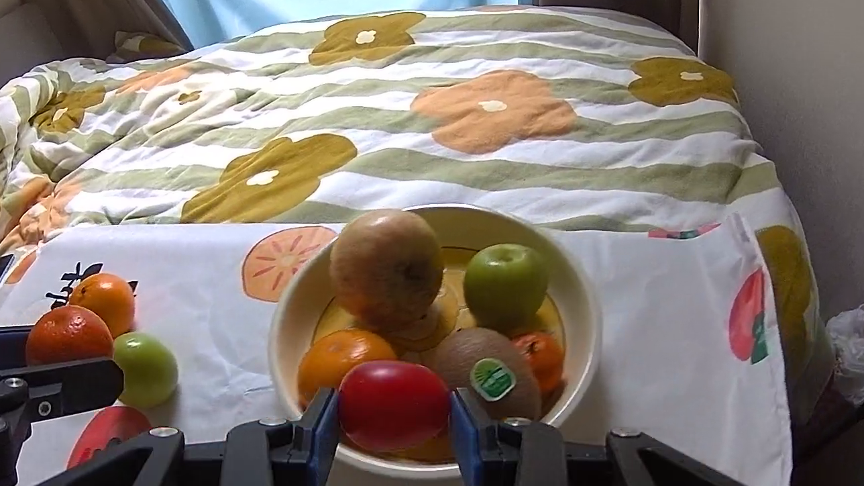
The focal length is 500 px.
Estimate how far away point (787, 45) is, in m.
0.679
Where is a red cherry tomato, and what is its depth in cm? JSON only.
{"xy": [392, 406], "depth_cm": 13.5}
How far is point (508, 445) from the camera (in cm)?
10.1
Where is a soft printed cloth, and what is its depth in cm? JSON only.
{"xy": [557, 118], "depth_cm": 78.8}
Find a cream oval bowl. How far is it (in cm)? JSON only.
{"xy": [463, 227], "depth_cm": 35.6}
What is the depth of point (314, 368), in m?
0.268
